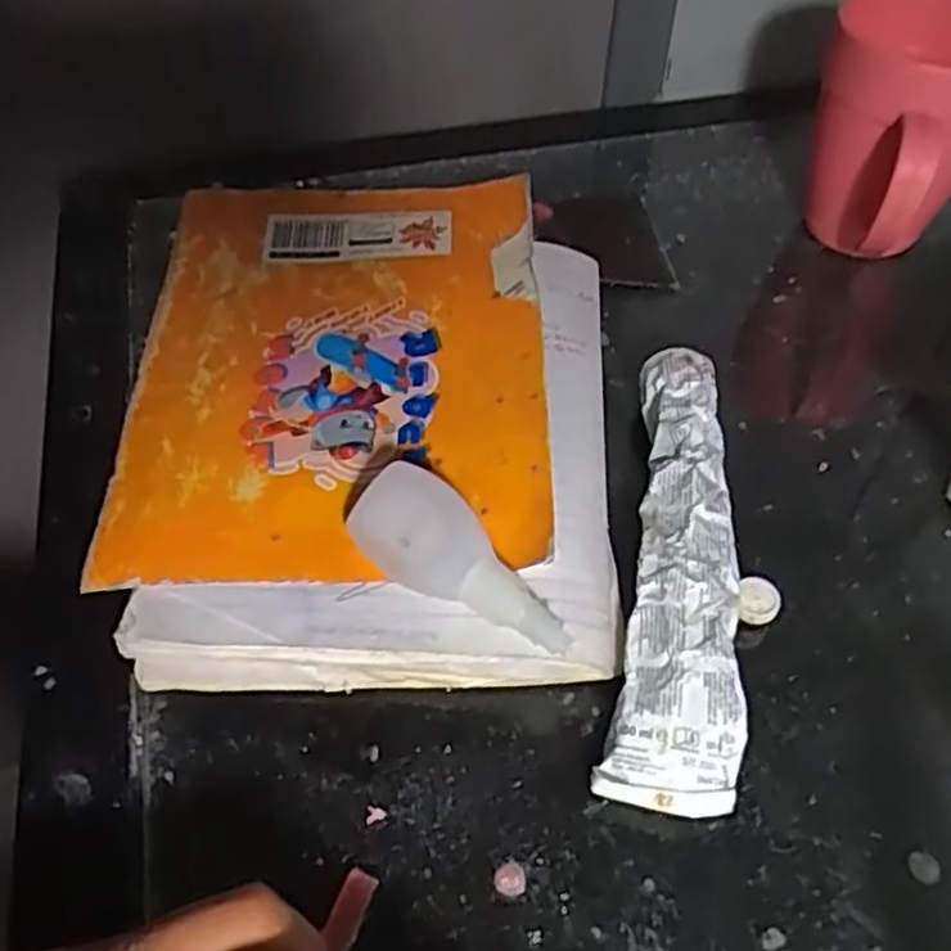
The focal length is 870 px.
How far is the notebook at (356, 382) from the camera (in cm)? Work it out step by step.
Edges: (80, 576), (618, 576)
Real span ≈ 21.2 cm
Span in the image = 618 - 80 = 538 px
Distance = focal length · real span / span in the image = 870 · 21.2 / 538 = 34.3 cm
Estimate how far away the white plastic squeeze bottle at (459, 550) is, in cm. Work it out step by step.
Edges: (379, 471), (562, 653)
Real span ≈ 8.2 cm
Span in the image = √((562 - 379)² + (653 - 471)²) = 258 px
Distance = focal length · real span / span in the image = 870 · 8.2 / 258 = 27.7 cm
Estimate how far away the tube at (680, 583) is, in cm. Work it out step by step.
Edges: (708, 356), (654, 812)
Real span ≈ 15.7 cm
Span in the image = √((708 - 654)² + (812 - 356)²) = 459 px
Distance = focal length · real span / span in the image = 870 · 15.7 / 459 = 29.8 cm
